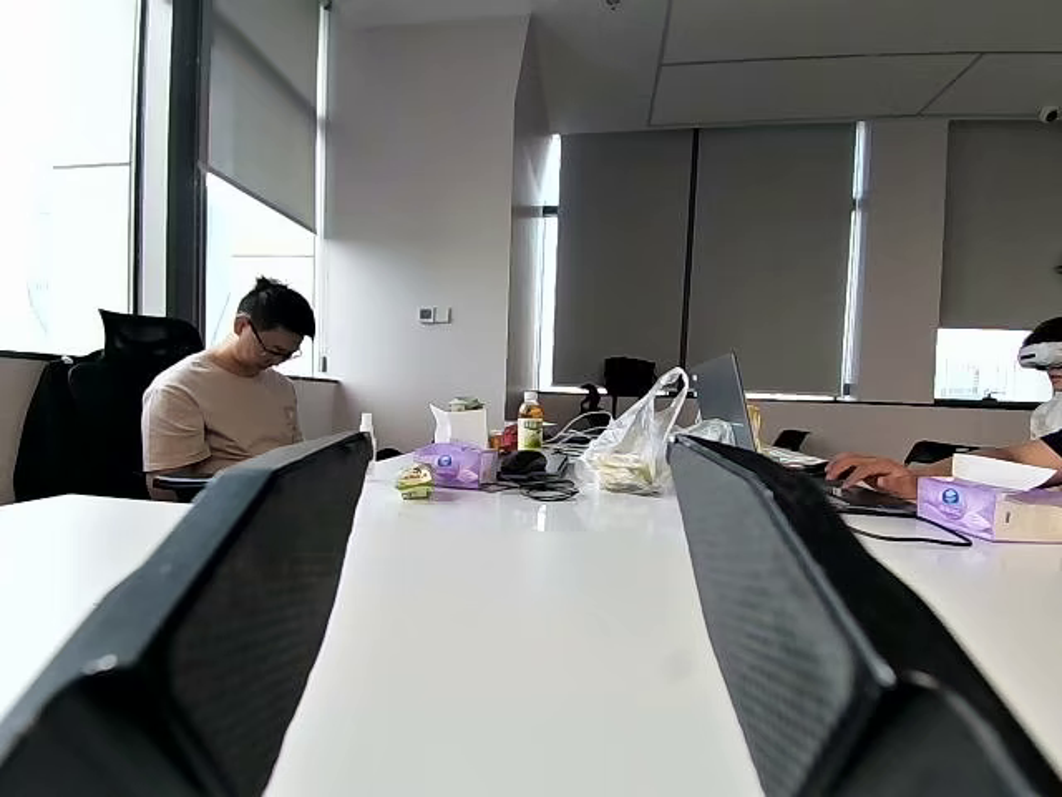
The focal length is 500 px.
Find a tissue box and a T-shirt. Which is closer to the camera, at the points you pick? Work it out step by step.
Tissue box: pixel (458, 465), depth ≈ 82.3 cm
T-shirt: pixel (208, 419), depth ≈ 132.5 cm
Comparison: 82.3 < 132.5
Answer: tissue box
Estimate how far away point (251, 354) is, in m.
1.346
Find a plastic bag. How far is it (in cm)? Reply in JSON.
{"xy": [624, 460], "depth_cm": 87.0}
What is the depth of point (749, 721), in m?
0.070
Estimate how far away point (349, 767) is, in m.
0.195
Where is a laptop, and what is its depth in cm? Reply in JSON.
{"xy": [717, 377], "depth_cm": 86.5}
